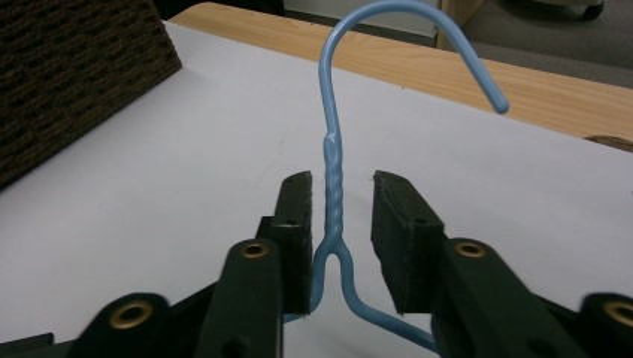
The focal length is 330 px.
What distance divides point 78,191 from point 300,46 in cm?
25.7

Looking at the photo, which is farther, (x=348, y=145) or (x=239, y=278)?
(x=348, y=145)

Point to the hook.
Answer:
(405,6)

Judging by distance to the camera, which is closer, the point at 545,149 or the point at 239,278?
the point at 239,278

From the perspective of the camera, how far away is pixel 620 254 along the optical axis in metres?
0.154

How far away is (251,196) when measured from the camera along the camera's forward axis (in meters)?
0.214

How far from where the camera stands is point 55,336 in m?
0.173

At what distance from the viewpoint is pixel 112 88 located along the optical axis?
29.0 cm

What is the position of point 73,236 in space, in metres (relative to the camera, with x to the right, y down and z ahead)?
(-0.162, 0.039, 0.216)

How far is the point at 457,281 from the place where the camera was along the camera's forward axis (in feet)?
0.205

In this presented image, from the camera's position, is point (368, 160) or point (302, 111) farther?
point (302, 111)

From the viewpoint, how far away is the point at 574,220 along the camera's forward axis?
169 millimetres

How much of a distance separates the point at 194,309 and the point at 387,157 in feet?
0.563

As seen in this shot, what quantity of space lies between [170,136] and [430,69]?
0.239m

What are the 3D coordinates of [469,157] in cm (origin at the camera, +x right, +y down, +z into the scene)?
(9.7, -1.3, 20.5)

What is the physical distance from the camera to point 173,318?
6.2 cm

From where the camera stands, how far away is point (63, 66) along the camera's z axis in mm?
256

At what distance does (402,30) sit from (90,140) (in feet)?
4.371
